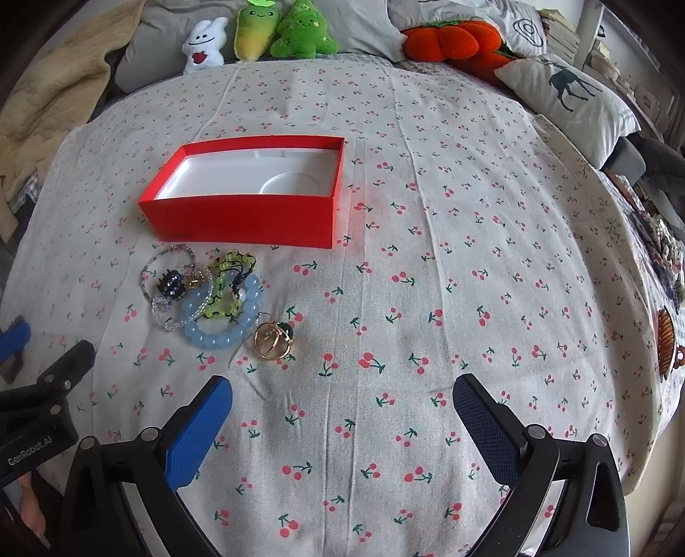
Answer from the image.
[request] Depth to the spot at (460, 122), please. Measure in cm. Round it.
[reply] 34 cm
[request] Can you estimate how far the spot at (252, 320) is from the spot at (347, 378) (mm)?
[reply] 83 mm
